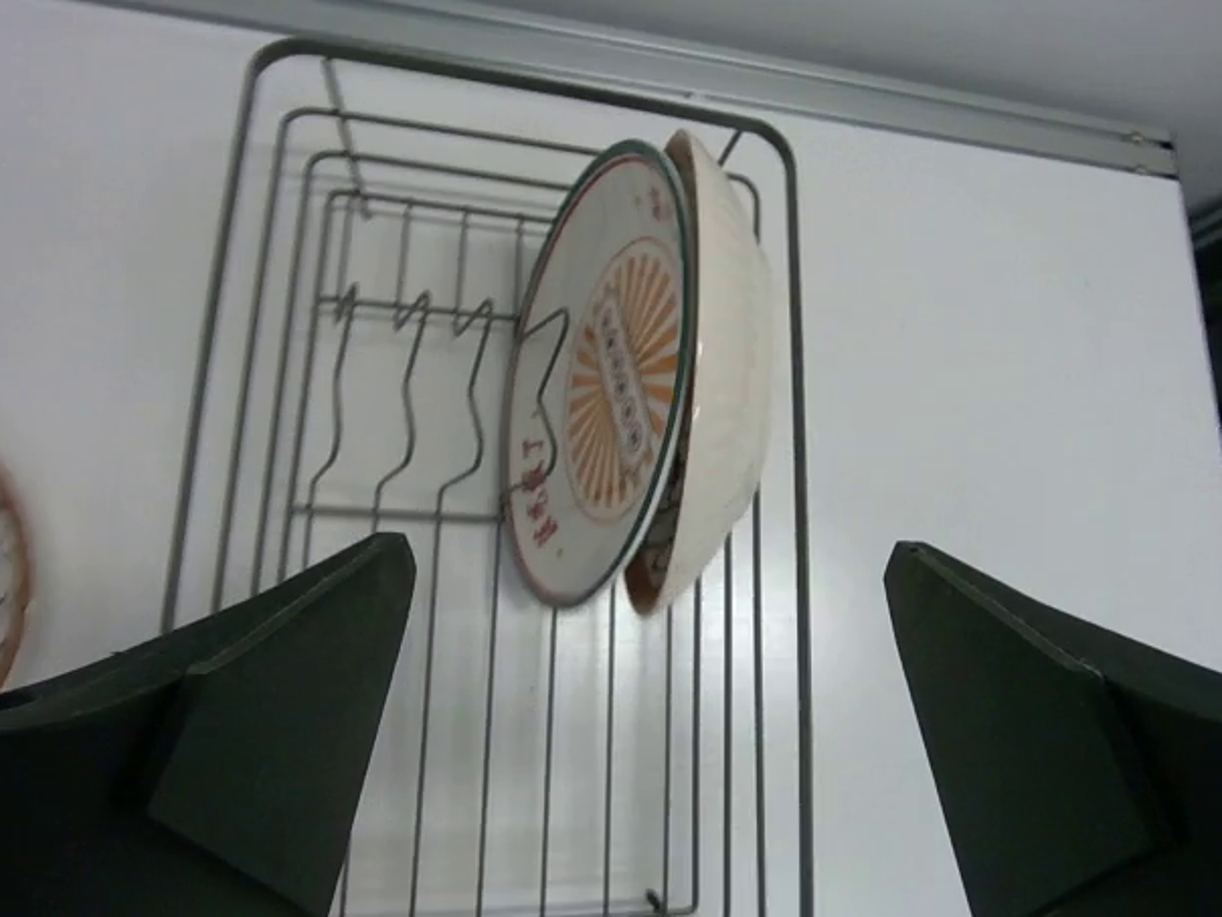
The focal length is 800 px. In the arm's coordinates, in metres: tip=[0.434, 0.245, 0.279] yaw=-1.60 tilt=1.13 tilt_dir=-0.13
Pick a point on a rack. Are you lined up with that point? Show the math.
Rack: at (595, 760)
Going straight down, the gripper lands at: (534, 624)
Gap right in the picture ≈ 0.034 m
Gap up in the picture ≈ -0.069 m
Picture right, in the arm's axes = (cos(yaw), sin(yaw)) = (cos(-1.60), sin(-1.60)) = (-0.029, -1.000)
Picture up, in the arm's axes = (-sin(yaw), cos(yaw)) = (1.000, -0.029)
Move = gap right * picture right + gap up * picture up = 0.034 * (-0.029, -1.000) + (-0.069) * (1.000, -0.029) = (-0.070, -0.032) m
Target = tip + move = (0.434, 0.245) + (-0.070, -0.032) = (0.364, 0.213) m
Length of the move = sqrt((-0.070)^2 + (-0.032)^2) = 0.077 m
Lined up (within 0.02 m)? 0.077 >= 0.02, so no
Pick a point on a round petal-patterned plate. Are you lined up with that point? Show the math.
Round petal-patterned plate: at (599, 369)
Going straight down, the gripper lands at: (534, 624)
Gap right in the picture ≈ 0.016 m
Gap up in the picture ≈ 0.100 m
Picture right, in the arm's axes = (cos(yaw), sin(yaw)) = (cos(-1.60), sin(-1.60)) = (-0.029, -1.000)
Picture up, in the arm's axes = (-sin(yaw), cos(yaw)) = (1.000, -0.029)
Move = gap right * picture right + gap up * picture up = 0.016 * (-0.029, -1.000) + 0.100 * (1.000, -0.029) = (0.100, -0.019) m
Target = tip + move = (0.434, 0.245) + (0.100, -0.019) = (0.534, 0.226) m
Length of the move = sqrt(0.100^2 + (-0.019)^2) = 0.102 m
Lined up (within 0.02 m)? 0.102 >= 0.02, so no
